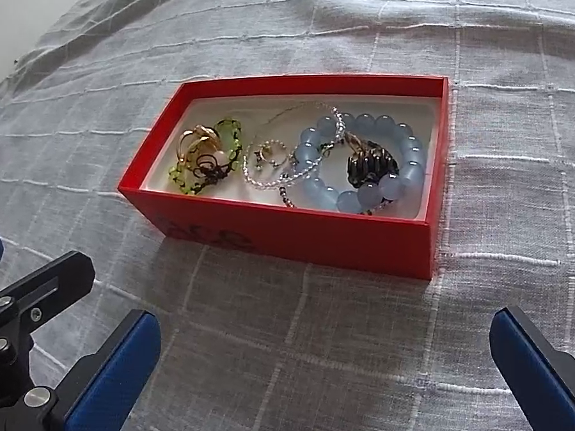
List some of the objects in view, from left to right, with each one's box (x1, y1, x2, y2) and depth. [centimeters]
- red box: [118, 75, 450, 279]; 17.4 cm
- blue bead bracelet: [294, 113, 427, 214]; 18.0 cm

